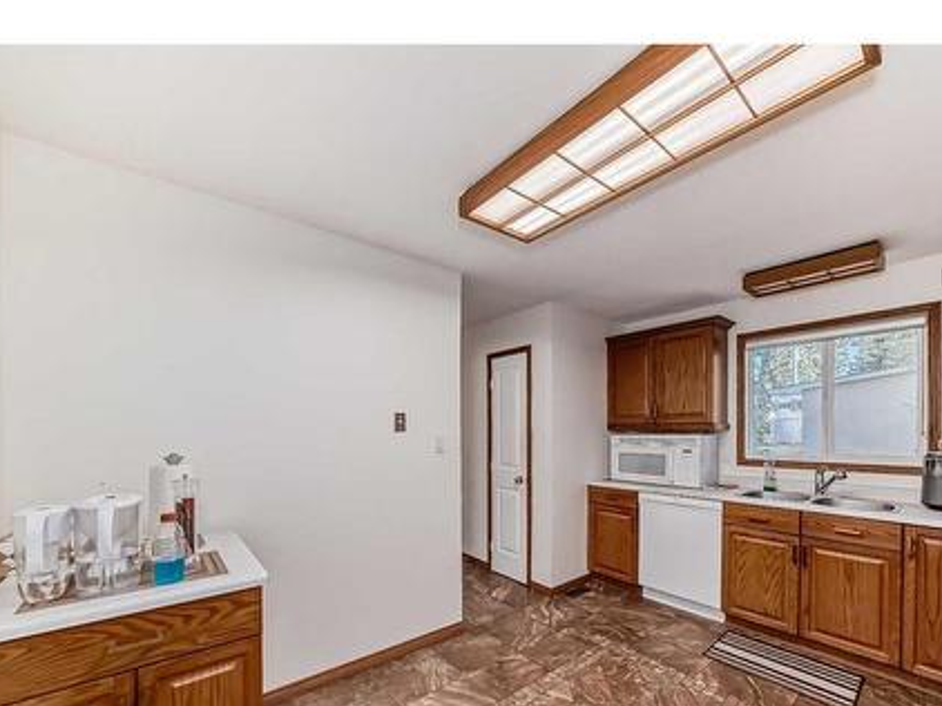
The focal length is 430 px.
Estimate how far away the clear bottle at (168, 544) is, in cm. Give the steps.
Edge pixels: (168, 512), (168, 584)
Real span ≈ 21.9 cm
Span in the image = 584 - 512 = 72 px
Distance from the camera = focal length · real span / span in the image = 430 · 21.9 / 72 = 130.8 cm
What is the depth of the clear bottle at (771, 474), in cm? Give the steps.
Edge pixels: (769, 450), (768, 492)
Real span ≈ 29.5 cm
Span in the image = √((769 - 768)² + (492 - 450)²) = 42 px
Distance from the camera = focal length · real span / span in the image = 430 · 29.5 / 42 = 302.0 cm
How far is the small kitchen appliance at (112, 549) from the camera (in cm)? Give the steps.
Edge pixels: (108, 493), (107, 592)
Real span ≈ 28.7 cm
Span in the image = √((108 - 107)² + (592 - 493)²) = 99 px
Distance from the camera = focal length · real span / span in the image = 430 · 28.7 / 99 = 124.7 cm
